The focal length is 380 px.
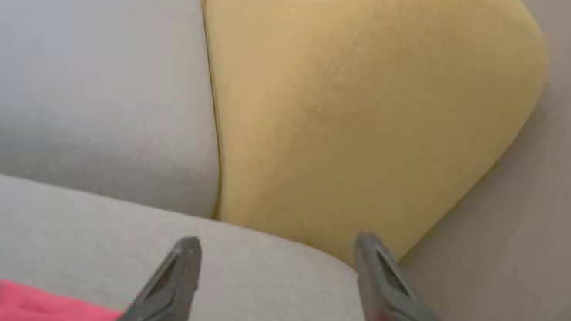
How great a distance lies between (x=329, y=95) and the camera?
0.430 meters

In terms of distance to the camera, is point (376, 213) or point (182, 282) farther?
point (376, 213)

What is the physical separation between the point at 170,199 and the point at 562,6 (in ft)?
1.850

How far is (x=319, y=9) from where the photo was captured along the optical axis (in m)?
0.455

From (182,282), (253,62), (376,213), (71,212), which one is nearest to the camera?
(182,282)

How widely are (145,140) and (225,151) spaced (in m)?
0.127

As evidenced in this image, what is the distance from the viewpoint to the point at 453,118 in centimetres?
45.8

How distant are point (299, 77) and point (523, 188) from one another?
12.42 inches

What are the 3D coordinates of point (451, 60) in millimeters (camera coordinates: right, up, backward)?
(174, 104, -424)

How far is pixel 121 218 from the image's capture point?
1.154ft

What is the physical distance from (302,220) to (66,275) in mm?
300

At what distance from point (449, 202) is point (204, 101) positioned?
435 millimetres

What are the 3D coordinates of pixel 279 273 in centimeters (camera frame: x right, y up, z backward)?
(-0.6, -12.0, -39.0)

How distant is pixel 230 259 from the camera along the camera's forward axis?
0.375 metres

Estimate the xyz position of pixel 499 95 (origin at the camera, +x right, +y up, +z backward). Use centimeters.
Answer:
(24.6, 7.3, -45.9)

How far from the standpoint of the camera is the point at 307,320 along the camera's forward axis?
34.6 centimetres

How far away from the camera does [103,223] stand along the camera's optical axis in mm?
334

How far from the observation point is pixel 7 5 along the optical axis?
598 millimetres

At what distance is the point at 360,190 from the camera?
1.605 ft

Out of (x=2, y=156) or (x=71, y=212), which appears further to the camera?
(x=2, y=156)

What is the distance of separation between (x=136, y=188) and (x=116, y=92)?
15.5 cm

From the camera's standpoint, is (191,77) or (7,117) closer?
(7,117)

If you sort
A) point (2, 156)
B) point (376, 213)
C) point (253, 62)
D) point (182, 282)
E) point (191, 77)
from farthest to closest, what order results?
1. point (191, 77)
2. point (253, 62)
3. point (376, 213)
4. point (2, 156)
5. point (182, 282)
